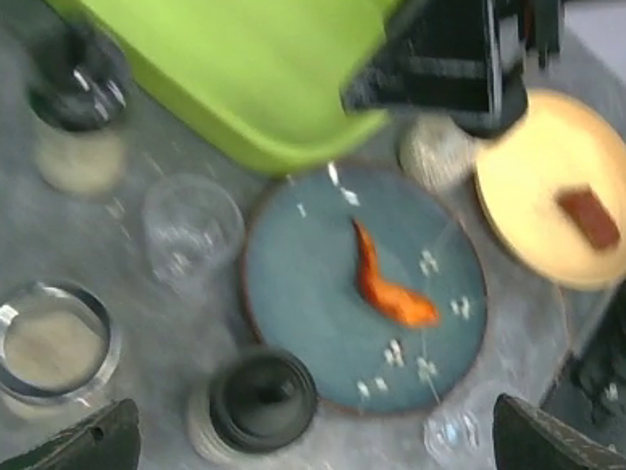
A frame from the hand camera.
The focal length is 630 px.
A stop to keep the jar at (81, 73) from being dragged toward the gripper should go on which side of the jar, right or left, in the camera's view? Right
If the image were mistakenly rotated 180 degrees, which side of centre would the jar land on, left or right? Right
